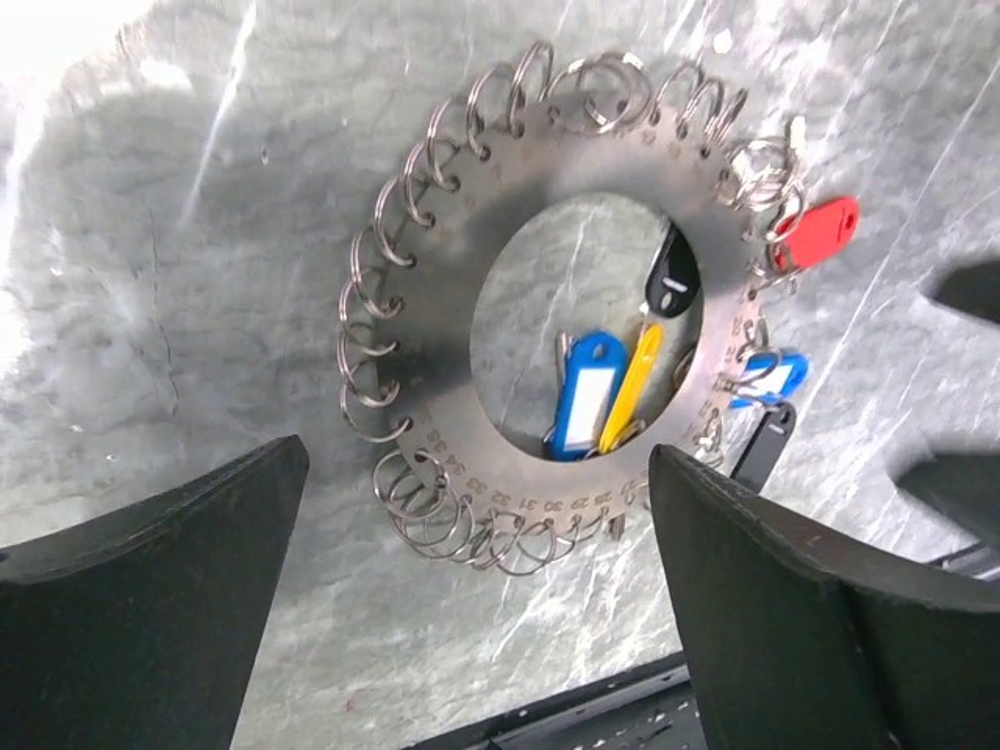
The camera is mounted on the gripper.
Is the yellow tag to the gripper's left or to its right?
A) right B) left
A

fingertips to the red-headed key, forward component along the tool axis only?
A) 116 millimetres B) 78 millimetres
A

Work out how far left or right the red-headed key is from the claw.
A) left 133 millimetres B) right 133 millimetres
B

Forward distance along the gripper's pointing direction, fingertips to the yellow tag?
A) 55 millimetres B) 28 millimetres
A

